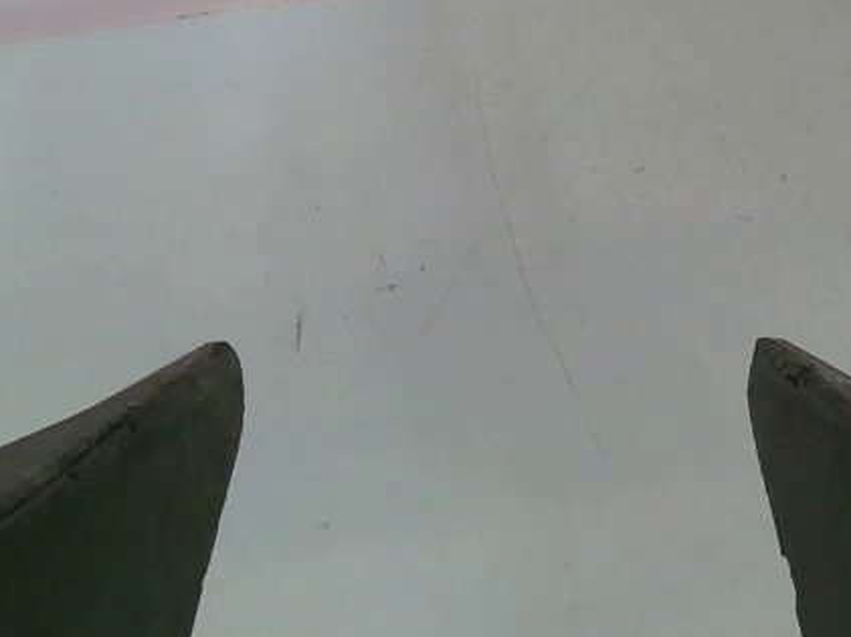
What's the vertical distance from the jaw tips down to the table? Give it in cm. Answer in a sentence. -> I'd estimate 22.3cm.
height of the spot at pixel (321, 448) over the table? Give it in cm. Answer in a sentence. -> Its height is 0.0cm.
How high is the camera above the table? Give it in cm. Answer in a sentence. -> It's 35.2cm up.
